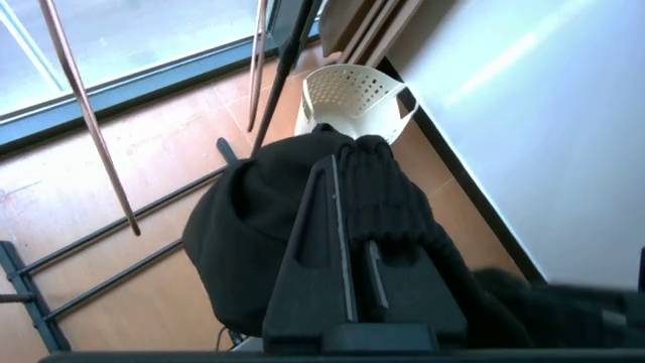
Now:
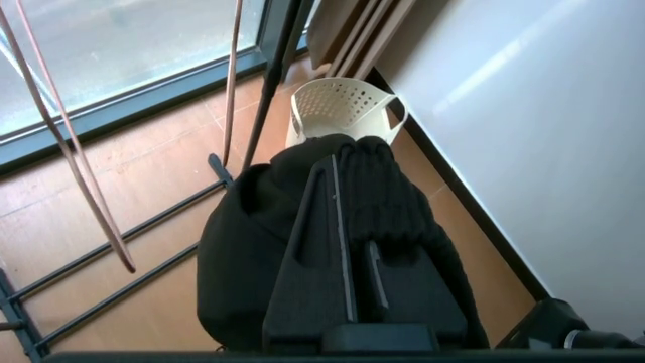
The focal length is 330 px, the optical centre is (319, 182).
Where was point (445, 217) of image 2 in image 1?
[452, 210]
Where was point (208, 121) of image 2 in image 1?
[217, 105]
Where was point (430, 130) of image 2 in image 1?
[439, 122]
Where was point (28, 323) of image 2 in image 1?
[37, 296]
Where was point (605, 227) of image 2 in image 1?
[613, 224]
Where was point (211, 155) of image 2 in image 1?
[219, 139]
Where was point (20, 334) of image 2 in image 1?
[29, 307]
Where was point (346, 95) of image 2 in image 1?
[357, 83]
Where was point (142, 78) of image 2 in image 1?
[153, 59]
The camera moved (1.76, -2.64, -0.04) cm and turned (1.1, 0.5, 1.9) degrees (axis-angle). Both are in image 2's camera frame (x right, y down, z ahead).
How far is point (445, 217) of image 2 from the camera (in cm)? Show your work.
Same point in image 1: (452, 210)
Lens distortion: small
With the camera's turn undone = (452, 210) rotated by (-1.1, -0.5, -1.9) degrees = (450, 212)
Parallax in x = 450 - 445 = 5 px, too small to triangulate
Depth by eye ~ 159.8 cm
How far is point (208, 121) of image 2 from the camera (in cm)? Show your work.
Same point in image 1: (217, 105)
Lens distortion: small
With the camera's turn undone = (217, 105) rotated by (-1.1, -0.5, -1.9) degrees = (212, 115)
Parallax in y = 115 - 121 = -6 px, too small to triangulate
Depth by eye ~ 141.7 cm
